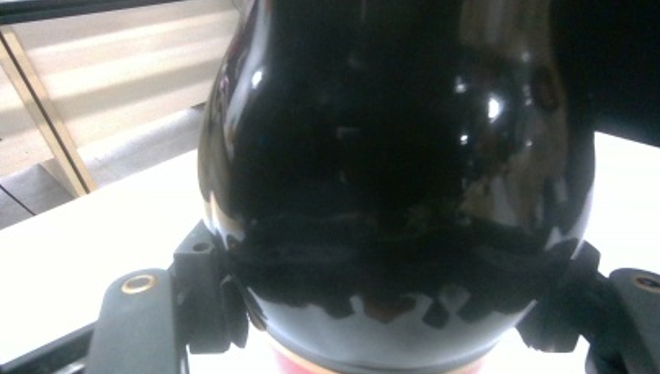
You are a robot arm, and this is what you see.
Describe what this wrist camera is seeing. A glossy, rounded black object fills the middle of the view, with dark gripper jaws on either side of its lower part. It is in front of a bright white surface, and a bit of red shows at the bottom edge. Light wood-coloured panels are visible at the upper left, and the upper right is very dark.
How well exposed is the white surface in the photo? It is overexposed, so it looks almost pure white with little detail.
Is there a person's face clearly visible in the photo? No, there isn't.
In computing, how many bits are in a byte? Eight bits
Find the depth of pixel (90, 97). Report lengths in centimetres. about 122 cm
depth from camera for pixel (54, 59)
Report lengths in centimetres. about 111 cm
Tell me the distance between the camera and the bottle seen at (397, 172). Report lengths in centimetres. about 5 cm
